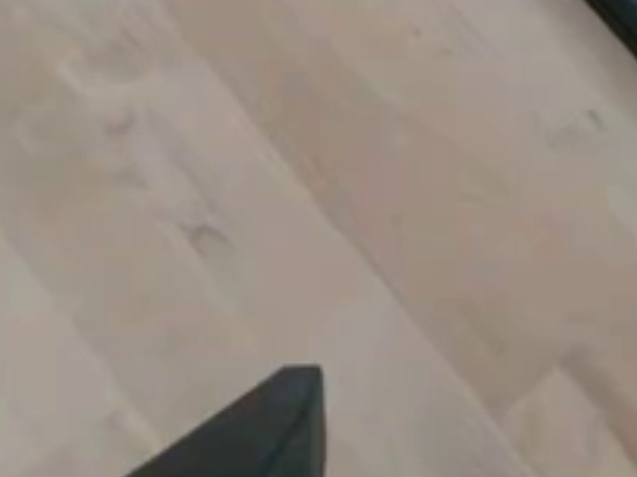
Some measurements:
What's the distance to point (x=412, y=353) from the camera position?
34.8 cm or so.

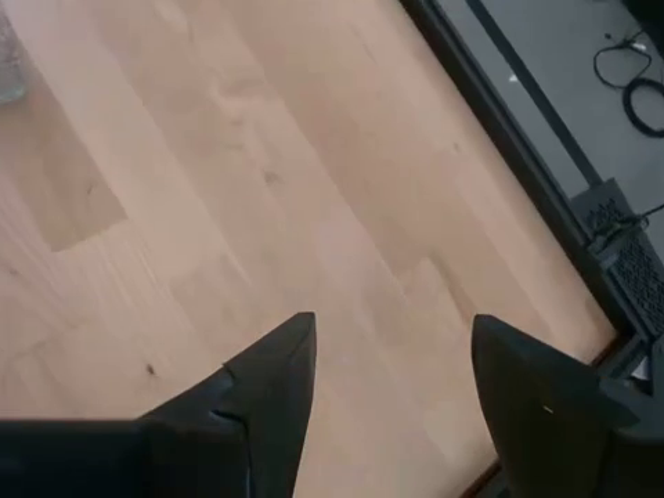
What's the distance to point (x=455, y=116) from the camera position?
39.2 cm or so.

